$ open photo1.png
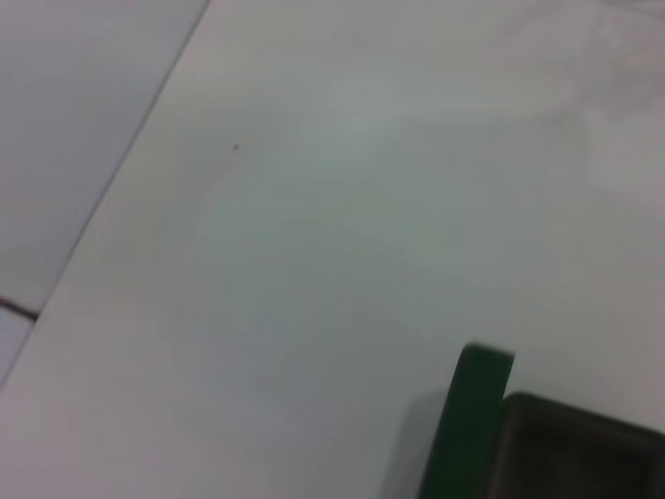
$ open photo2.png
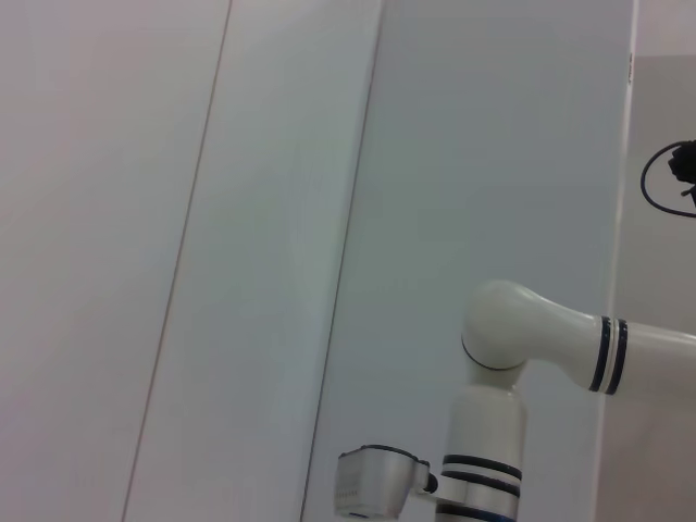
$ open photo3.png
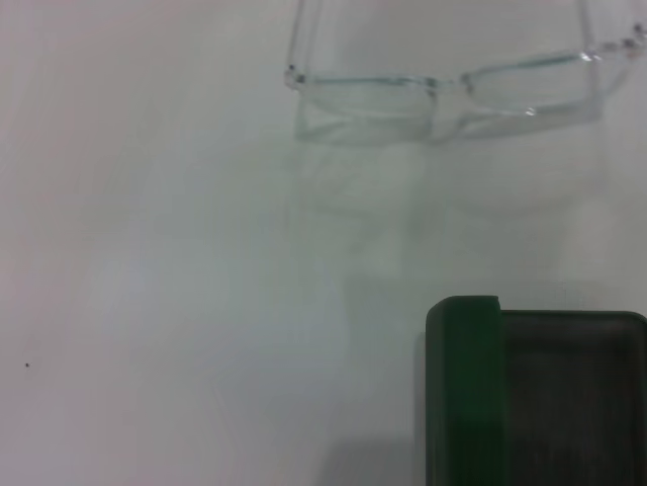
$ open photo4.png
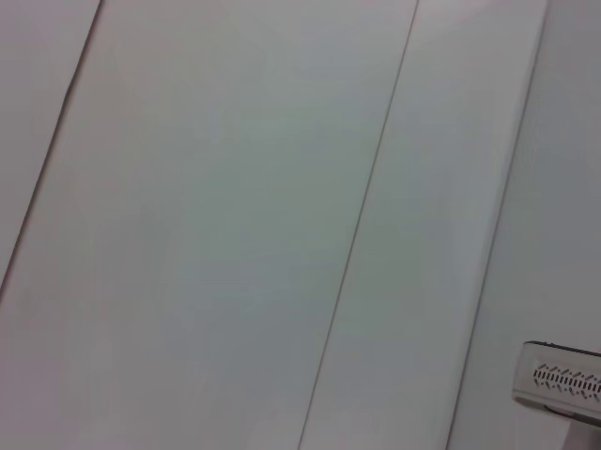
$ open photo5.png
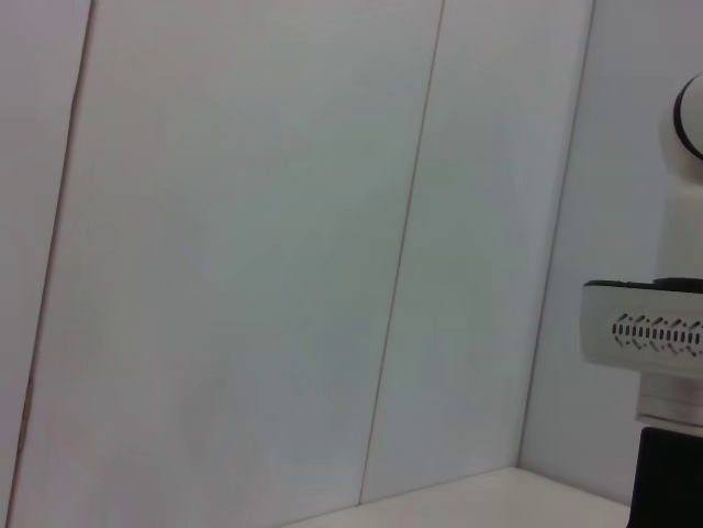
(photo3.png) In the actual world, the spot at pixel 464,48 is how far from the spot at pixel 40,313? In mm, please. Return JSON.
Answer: {"value_mm": 276}
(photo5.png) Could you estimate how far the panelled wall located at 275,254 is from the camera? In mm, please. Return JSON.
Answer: {"value_mm": 614}
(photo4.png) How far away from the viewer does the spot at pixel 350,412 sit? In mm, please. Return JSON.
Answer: {"value_mm": 773}
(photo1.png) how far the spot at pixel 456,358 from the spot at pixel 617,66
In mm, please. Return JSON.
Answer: {"value_mm": 169}
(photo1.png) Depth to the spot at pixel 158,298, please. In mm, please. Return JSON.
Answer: {"value_mm": 334}
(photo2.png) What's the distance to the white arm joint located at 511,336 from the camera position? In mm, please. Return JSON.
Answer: {"value_mm": 558}
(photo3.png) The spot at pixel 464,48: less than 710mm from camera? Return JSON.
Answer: {"value": true}
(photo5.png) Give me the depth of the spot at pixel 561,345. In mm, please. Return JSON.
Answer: {"value_mm": 1038}
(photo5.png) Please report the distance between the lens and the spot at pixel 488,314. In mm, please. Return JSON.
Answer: {"value_mm": 932}
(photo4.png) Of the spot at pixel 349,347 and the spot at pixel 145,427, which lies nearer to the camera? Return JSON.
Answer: {"value": "spot at pixel 145,427"}
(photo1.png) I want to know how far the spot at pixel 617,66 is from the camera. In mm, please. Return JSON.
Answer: {"value_mm": 317}
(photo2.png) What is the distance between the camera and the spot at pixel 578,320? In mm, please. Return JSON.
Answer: {"value_mm": 554}
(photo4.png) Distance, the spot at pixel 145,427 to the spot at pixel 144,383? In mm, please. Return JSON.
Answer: {"value_mm": 43}
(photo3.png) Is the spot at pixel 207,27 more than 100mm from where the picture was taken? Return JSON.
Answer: {"value": true}
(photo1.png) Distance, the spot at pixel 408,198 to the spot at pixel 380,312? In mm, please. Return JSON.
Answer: {"value_mm": 62}
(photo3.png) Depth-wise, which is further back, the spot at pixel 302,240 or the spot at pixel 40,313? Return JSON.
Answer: {"value": "spot at pixel 40,313"}
